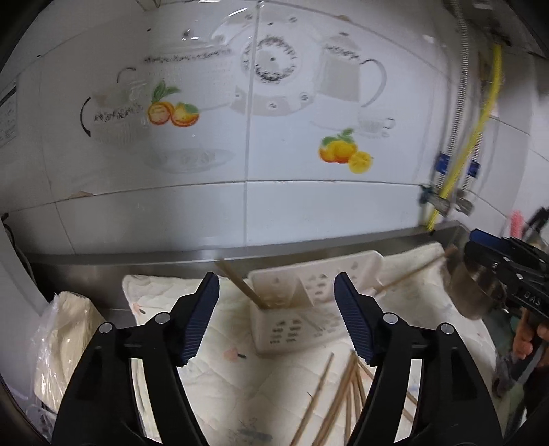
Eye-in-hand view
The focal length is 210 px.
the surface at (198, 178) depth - 26 cm
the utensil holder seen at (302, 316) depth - 22 cm
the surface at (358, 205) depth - 35 cm
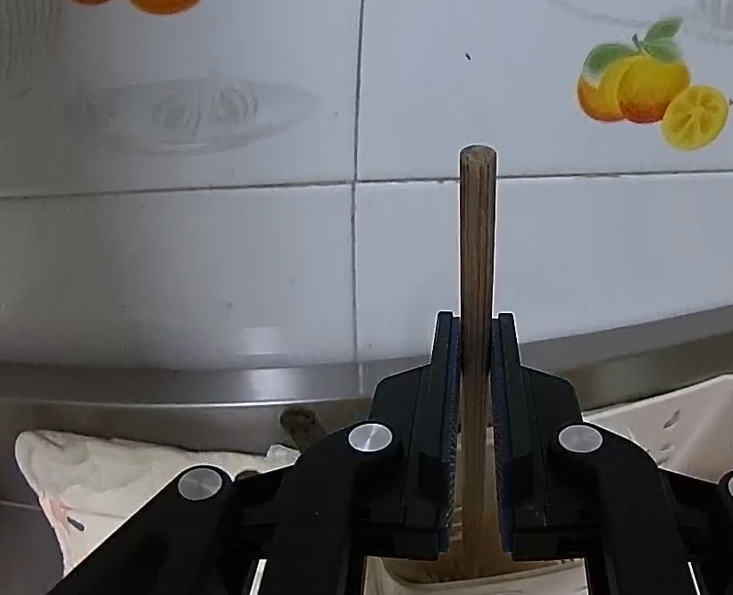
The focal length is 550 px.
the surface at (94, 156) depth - 22 cm
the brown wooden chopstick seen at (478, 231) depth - 11 cm
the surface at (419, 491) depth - 8 cm
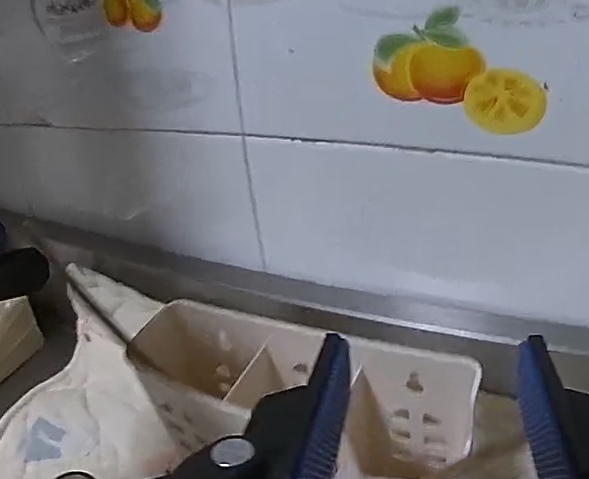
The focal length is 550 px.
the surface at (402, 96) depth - 30 cm
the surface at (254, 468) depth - 8 cm
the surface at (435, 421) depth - 29 cm
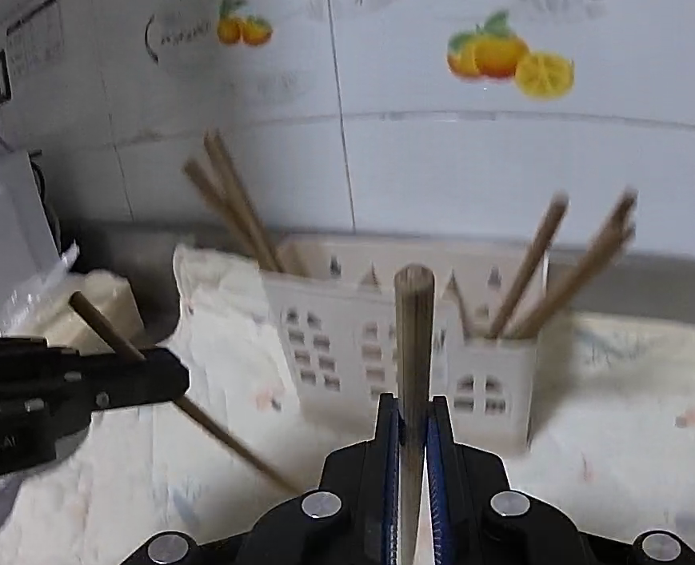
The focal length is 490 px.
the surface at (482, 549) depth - 7 cm
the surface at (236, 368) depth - 48 cm
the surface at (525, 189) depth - 38 cm
